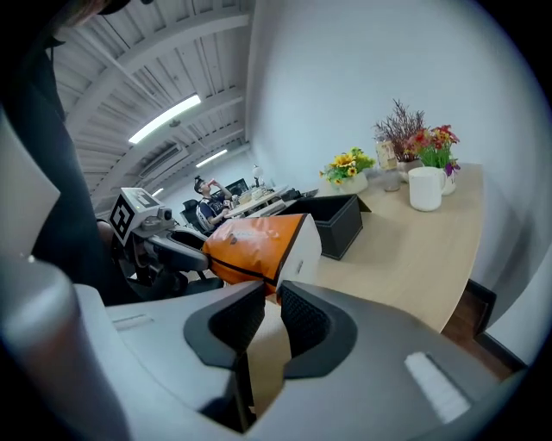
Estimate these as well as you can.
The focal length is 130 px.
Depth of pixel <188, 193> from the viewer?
approximately 4.523 metres
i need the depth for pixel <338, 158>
approximately 0.489 metres
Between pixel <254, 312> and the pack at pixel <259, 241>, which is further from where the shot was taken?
the pack at pixel <259, 241>
